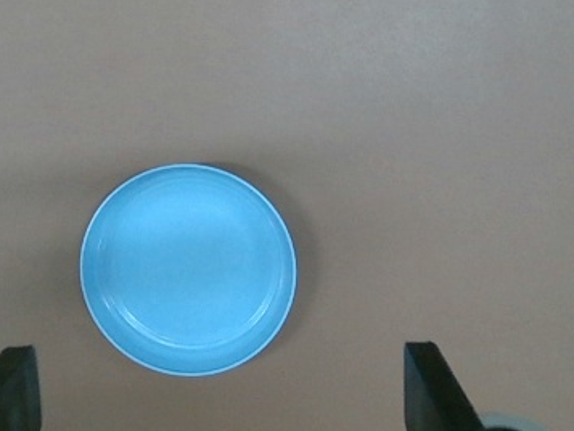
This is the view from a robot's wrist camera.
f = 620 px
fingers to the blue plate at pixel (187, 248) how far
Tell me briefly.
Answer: Something like 427 millimetres.
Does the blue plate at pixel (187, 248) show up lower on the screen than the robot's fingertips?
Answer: No.
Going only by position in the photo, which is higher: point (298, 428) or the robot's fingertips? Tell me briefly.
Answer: In the photo, the robot's fingertips appear higher than point (298, 428).
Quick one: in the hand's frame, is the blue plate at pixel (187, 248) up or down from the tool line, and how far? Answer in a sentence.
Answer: The gripper should go 102 millimetres down.
